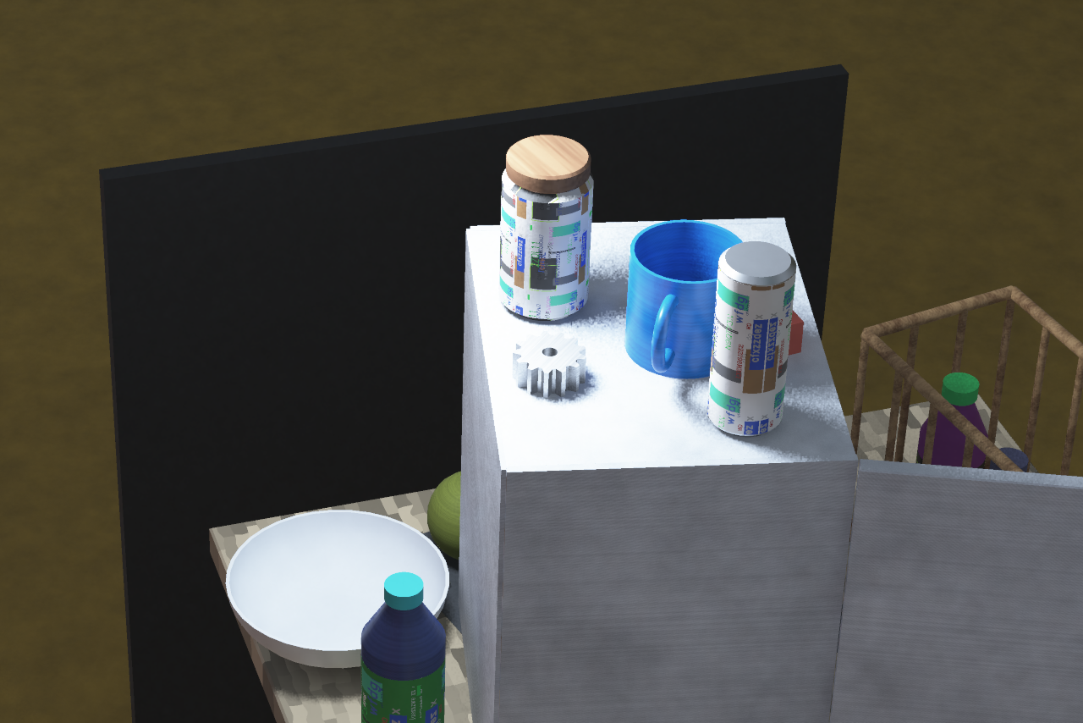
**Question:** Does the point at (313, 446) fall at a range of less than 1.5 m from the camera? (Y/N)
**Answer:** N.

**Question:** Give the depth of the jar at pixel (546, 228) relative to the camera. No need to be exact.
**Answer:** Approximately 2.2 m.

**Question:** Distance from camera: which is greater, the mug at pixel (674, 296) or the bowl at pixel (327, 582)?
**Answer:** It's the bowl.

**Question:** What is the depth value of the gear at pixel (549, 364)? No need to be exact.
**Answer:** The gear at pixel (549, 364) sits about 2.2 m away.

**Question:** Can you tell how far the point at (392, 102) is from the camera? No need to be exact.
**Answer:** The point at (392, 102) sits about 5.0 m away.

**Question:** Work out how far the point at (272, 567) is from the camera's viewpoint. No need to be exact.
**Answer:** Approximately 2.6 m.

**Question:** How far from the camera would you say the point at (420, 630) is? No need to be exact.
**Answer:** Somewhere near 2.3 m.

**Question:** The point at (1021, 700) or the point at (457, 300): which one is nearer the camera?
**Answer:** The point at (1021, 700), it seems.

